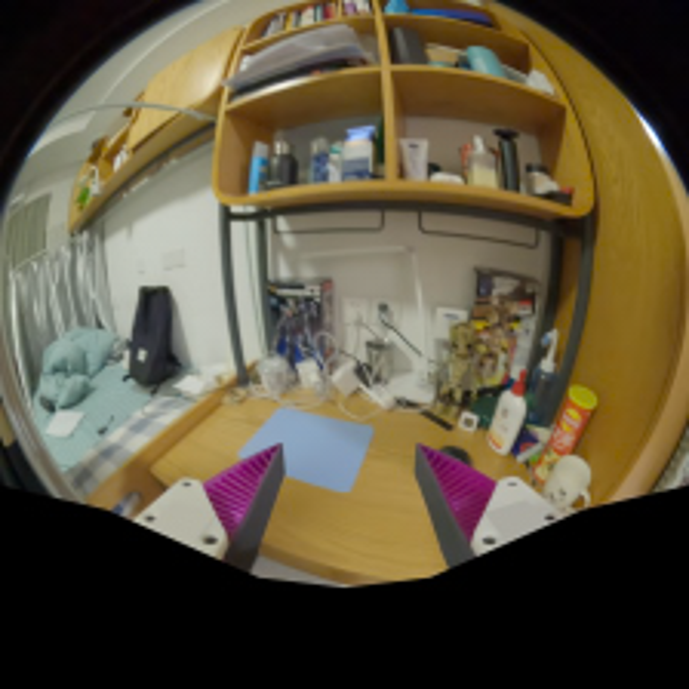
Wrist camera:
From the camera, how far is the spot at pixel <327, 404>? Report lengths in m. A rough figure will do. 0.74
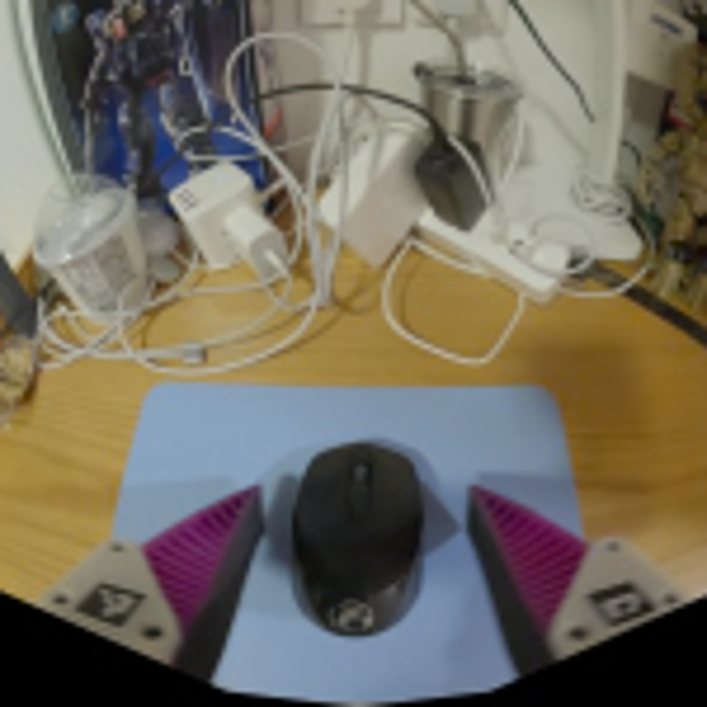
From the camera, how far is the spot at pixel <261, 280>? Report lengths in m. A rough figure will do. 0.30
